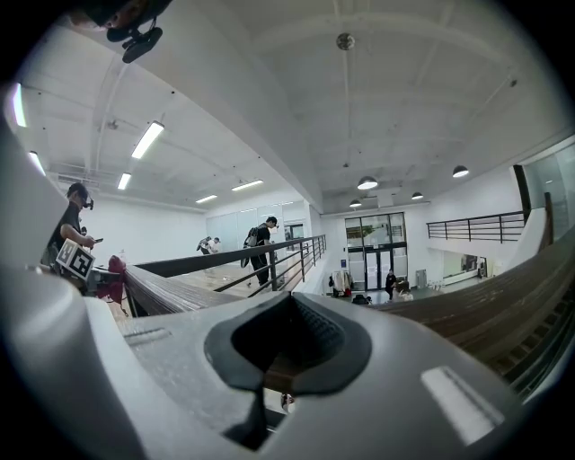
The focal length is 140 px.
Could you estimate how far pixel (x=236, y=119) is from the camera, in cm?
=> Relative to the camera, pixel (x=236, y=119) sits at a depth of 93.9 cm.
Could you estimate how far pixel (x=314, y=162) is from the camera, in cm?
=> Relative to the camera, pixel (x=314, y=162) sits at a depth of 434.7 cm.
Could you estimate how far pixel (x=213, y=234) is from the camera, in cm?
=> Relative to the camera, pixel (x=213, y=234) sits at a depth of 589.1 cm.
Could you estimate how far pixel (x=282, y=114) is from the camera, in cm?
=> Relative to the camera, pixel (x=282, y=114) sits at a depth of 184.5 cm.
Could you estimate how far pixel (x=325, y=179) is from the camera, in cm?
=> Relative to the camera, pixel (x=325, y=179) sits at a depth of 558.9 cm.
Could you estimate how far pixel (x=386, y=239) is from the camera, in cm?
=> Relative to the camera, pixel (x=386, y=239) sits at a depth of 658.3 cm.
